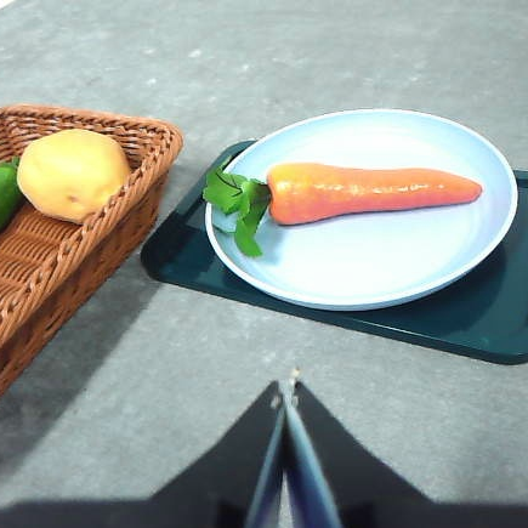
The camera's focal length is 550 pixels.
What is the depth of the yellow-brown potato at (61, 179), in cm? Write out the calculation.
Actual size ≈ 7.2 cm
Edges: (33, 204), (110, 137)
Size in pixels = √((110 - 33)² + (204 - 137)²) = 102 px
Distance from the camera = focal length × actual size / size in pixels = 550 × 7.2 / 102 = 38.8 cm
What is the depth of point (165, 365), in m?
0.32
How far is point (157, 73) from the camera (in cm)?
58.2
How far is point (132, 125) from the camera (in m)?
0.39
